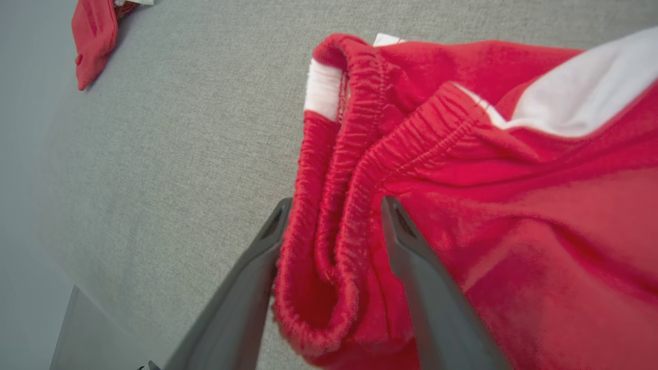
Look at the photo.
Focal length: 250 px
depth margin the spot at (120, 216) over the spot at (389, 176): 3.9 inches
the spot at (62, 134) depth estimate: 11.9 inches
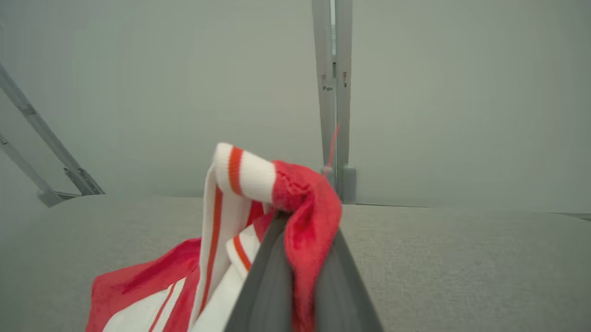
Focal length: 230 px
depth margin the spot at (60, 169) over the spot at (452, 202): 6.3 inches
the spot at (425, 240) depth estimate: 11.4 inches
